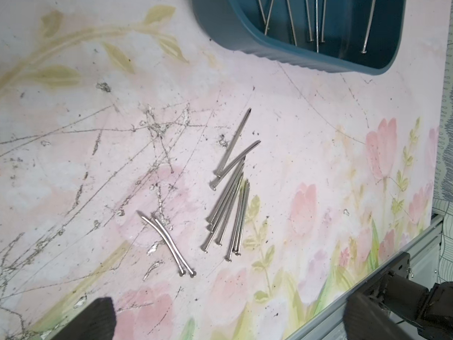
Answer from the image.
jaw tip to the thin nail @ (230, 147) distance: 172 mm
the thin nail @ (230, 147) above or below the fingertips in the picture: above
